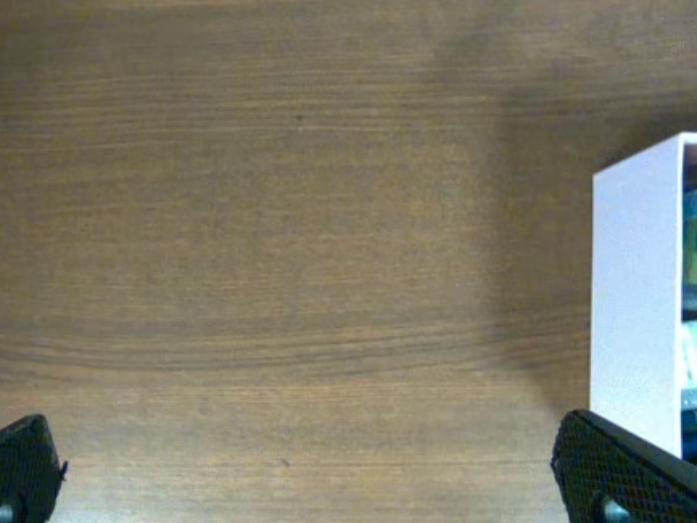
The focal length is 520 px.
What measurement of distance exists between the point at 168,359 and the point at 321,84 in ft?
0.741

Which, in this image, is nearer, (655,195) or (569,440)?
(569,440)

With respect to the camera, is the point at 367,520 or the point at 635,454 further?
the point at 367,520

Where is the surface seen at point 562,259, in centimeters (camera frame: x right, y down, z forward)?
(14.7, -0.1, 37.1)

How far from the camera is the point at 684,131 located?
37.9 cm

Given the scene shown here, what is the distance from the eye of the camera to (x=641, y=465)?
0.249 ft

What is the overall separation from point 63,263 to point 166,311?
0.279 feet

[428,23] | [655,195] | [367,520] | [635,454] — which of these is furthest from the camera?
[428,23]

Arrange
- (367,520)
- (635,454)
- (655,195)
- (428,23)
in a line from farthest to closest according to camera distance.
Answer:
(428,23), (367,520), (655,195), (635,454)

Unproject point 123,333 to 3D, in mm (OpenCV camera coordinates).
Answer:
(-161, 52, 362)

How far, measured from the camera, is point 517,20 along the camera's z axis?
385 mm

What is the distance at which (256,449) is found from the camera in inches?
14.07

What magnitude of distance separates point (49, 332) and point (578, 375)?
372 mm

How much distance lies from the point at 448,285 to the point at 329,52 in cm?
19.0

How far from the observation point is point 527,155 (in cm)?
37.6

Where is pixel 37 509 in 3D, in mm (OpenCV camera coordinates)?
(-54, 43, 86)

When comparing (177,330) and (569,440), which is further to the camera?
(177,330)

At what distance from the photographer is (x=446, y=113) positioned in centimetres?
37.8

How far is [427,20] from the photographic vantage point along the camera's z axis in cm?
38.4

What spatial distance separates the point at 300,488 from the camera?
14.01 inches

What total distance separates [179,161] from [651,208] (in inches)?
11.96

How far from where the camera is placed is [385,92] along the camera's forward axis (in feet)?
1.244

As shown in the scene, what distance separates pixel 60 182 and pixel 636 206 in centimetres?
38.6
